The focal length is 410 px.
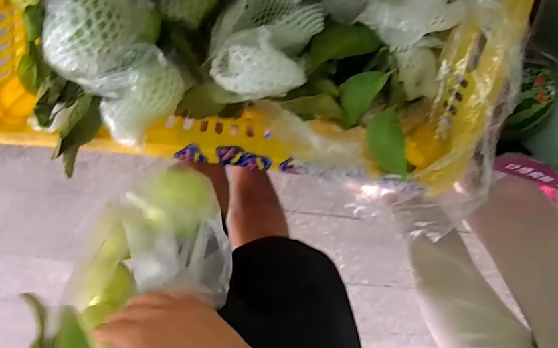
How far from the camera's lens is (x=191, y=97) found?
0.479 m

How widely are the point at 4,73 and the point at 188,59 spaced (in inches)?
9.37

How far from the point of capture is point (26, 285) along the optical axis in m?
1.276

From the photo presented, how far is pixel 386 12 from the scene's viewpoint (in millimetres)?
465

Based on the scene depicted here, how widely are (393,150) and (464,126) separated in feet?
0.338

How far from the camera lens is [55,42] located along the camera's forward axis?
343 mm

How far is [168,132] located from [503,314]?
2.085ft

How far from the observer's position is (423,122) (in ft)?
1.868

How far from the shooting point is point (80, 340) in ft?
0.546

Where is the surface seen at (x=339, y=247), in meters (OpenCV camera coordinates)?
(0.202, 0.237, 1.338)

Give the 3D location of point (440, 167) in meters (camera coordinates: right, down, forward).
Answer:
(0.191, -0.014, 0.467)

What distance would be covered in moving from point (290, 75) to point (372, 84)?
4.27 inches

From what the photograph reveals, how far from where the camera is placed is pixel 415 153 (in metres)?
0.532

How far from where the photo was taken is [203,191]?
430mm

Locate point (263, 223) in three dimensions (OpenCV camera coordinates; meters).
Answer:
(-0.029, 0.094, 0.782)

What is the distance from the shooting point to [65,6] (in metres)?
0.318

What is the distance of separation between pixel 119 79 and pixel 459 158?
0.390 metres
